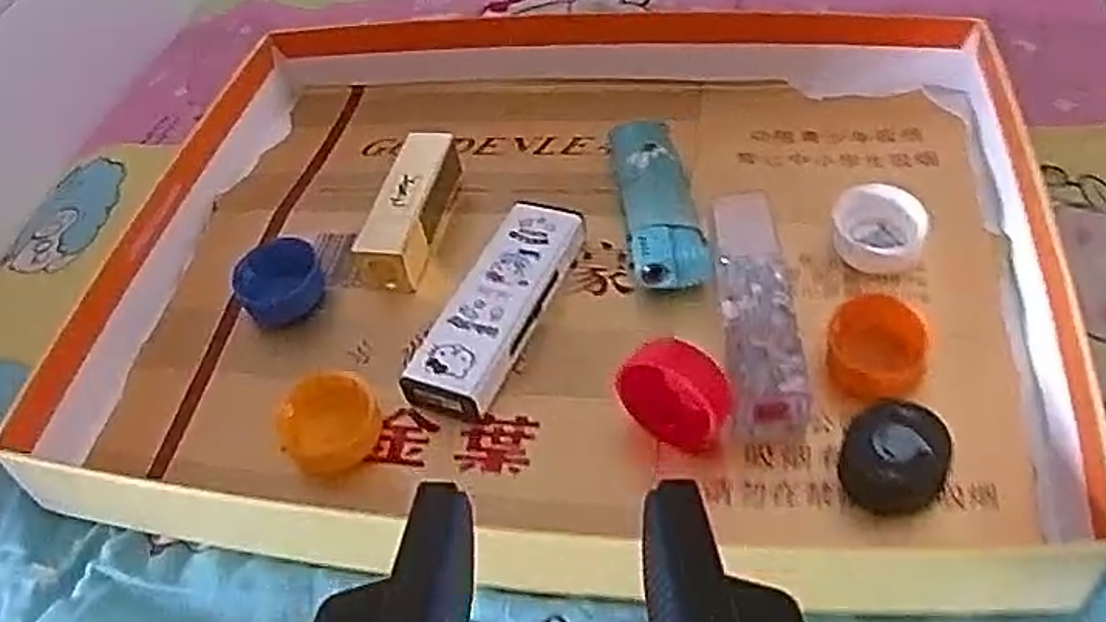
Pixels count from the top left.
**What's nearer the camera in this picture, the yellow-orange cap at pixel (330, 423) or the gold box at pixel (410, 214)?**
The yellow-orange cap, by the look of it.

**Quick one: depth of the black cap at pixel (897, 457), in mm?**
It's roughly 227 millimetres from the lens.

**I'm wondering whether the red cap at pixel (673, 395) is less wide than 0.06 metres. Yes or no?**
Yes

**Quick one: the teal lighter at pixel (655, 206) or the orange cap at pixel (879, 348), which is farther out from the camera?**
My answer is the teal lighter.

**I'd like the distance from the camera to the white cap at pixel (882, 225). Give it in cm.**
Roughly 29.9 centimetres.

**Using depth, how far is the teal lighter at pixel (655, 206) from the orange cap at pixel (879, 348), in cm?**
That's roughly 8.5 centimetres.

